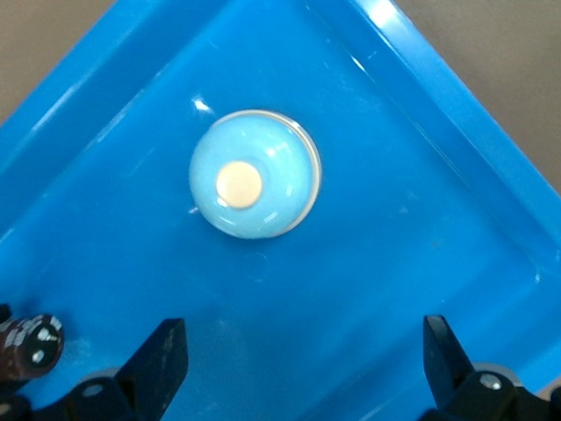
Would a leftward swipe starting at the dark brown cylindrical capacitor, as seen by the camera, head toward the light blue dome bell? No
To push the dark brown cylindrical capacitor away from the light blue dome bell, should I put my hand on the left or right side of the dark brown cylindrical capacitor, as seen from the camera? Right
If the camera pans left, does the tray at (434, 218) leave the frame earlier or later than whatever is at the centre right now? Earlier
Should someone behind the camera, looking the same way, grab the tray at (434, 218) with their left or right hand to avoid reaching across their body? Right
